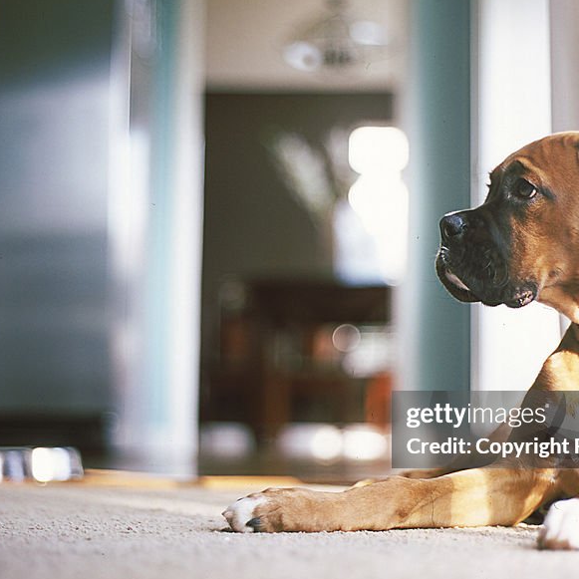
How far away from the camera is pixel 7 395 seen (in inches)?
92.1

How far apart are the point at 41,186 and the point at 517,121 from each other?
1578 millimetres

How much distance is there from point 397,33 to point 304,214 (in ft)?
6.19

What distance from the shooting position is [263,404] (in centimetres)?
496

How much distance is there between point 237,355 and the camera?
5.24 m

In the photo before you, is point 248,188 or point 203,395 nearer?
point 203,395

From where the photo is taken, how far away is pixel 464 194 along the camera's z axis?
3.08 ft

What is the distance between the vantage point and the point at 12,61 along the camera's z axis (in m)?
2.22

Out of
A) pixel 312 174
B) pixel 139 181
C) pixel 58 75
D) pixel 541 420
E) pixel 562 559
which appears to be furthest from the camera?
pixel 312 174

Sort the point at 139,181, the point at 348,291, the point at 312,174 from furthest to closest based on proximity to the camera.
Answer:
the point at 312,174
the point at 348,291
the point at 139,181

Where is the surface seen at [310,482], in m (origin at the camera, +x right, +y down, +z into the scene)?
(0.03, 0.31, 1.55)

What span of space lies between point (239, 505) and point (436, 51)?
29.9 inches

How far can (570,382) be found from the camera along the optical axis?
2.91 ft

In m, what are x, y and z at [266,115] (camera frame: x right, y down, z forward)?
(-0.16, -1.20, 6.53)

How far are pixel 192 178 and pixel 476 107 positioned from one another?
238 cm

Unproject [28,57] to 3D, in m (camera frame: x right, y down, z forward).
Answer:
(-0.63, -0.56, 2.29)

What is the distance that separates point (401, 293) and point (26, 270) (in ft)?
3.48

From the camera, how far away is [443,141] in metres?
1.09

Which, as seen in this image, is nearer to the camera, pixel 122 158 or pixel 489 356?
pixel 489 356

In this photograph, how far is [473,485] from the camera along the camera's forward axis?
0.88m

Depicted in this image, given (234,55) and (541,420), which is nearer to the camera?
(541,420)

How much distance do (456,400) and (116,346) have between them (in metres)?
1.74

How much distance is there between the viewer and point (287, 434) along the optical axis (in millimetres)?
4709
